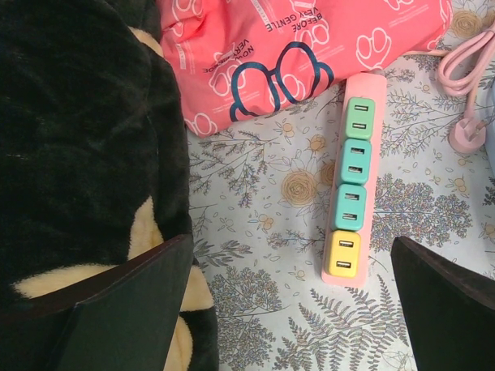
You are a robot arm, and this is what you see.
(1) If the gripper closed right now aiming at the yellow plug at column 345, row 240, on which side of the yellow plug at column 345, row 240, from the camera's view, would the gripper close, left or right?
Solution: left
(2) After spinning the image a half circle, would the yellow plug at column 345, row 240 lie left or right of centre?
Solution: left
(3) If the items were numbered upward starting from the bottom of the picture, which of the teal plug at column 350, row 196 or the pink power strip gets the smaller number?
Solution: the teal plug
